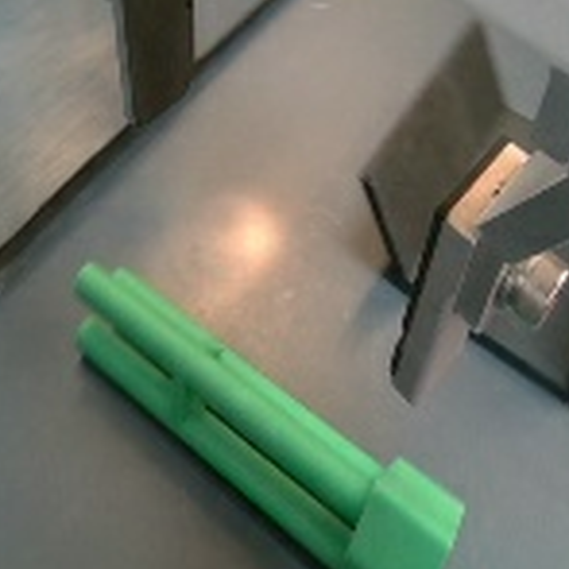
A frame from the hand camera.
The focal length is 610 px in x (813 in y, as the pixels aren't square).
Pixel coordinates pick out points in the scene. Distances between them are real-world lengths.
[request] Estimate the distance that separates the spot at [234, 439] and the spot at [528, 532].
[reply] 109 millimetres
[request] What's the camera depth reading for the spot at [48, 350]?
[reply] 244 millimetres
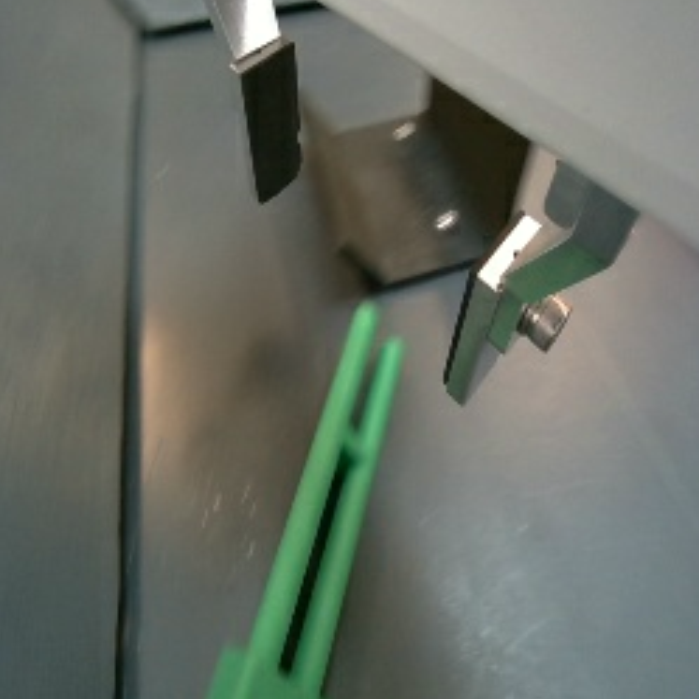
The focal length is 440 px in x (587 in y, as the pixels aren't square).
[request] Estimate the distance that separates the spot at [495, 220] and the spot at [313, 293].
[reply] 114 millimetres
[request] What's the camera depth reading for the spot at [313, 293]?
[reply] 261 millimetres
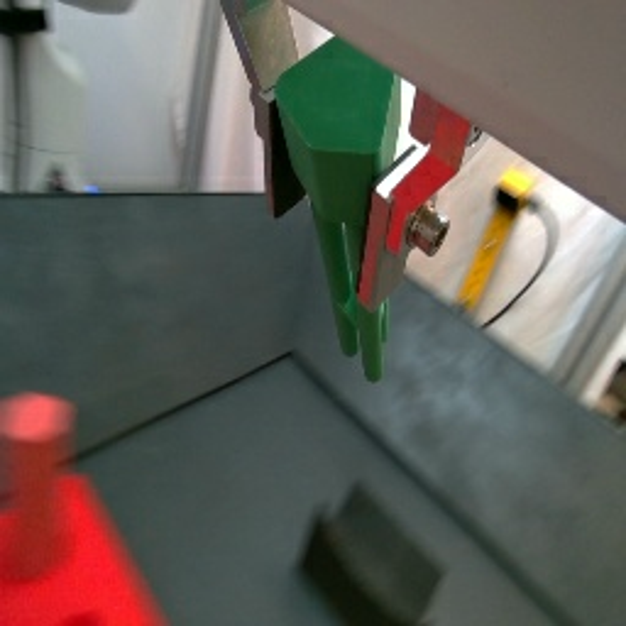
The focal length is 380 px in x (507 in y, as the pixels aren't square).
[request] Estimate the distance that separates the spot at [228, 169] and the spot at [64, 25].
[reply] 411 millimetres
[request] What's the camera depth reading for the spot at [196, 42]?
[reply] 966 millimetres
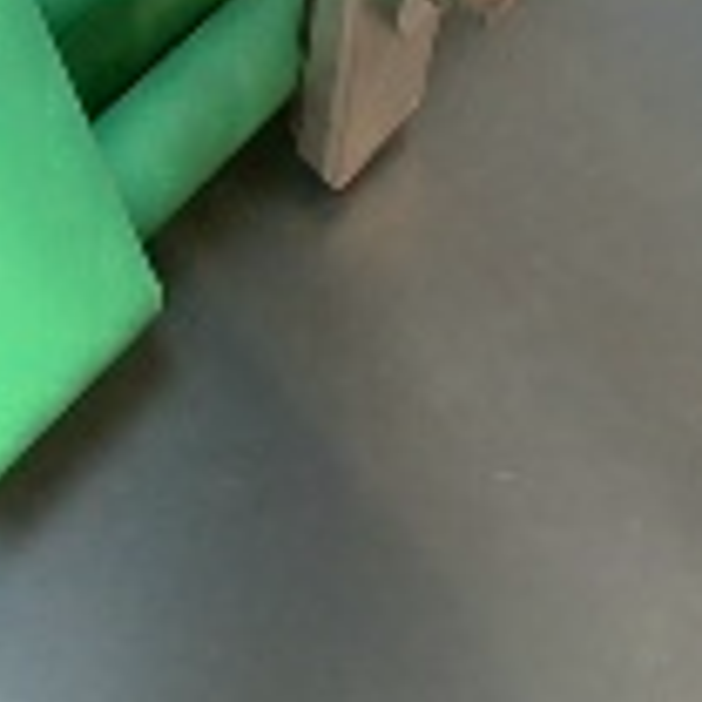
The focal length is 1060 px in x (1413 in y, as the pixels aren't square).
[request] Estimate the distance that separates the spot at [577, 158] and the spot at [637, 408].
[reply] 30 millimetres
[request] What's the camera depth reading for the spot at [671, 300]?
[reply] 147 millimetres
